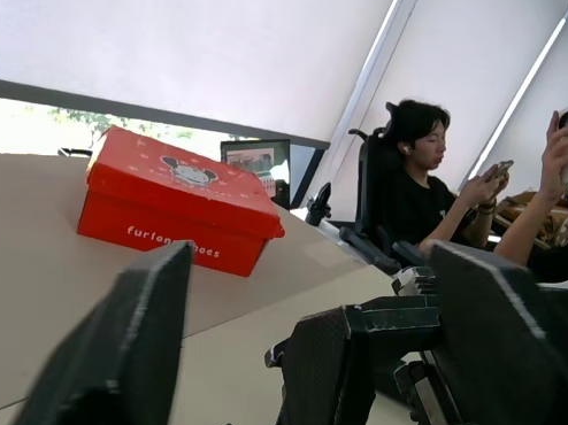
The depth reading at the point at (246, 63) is 108.1 cm.
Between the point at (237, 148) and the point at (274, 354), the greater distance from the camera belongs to the point at (237, 148).
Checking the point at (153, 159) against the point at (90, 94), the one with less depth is the point at (153, 159).
